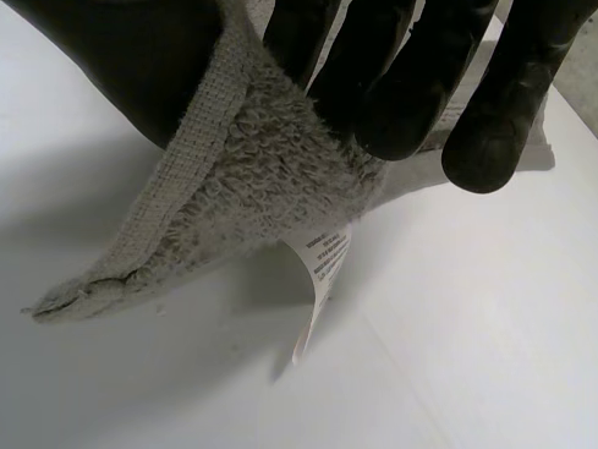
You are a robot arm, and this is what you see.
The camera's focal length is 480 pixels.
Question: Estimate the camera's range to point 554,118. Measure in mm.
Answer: roughly 540 mm

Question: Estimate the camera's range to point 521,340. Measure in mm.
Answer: roughly 338 mm

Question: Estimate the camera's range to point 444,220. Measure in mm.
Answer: roughly 358 mm

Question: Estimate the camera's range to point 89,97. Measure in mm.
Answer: roughly 270 mm

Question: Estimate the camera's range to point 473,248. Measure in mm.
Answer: roughly 359 mm

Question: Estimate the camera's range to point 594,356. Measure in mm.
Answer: roughly 365 mm

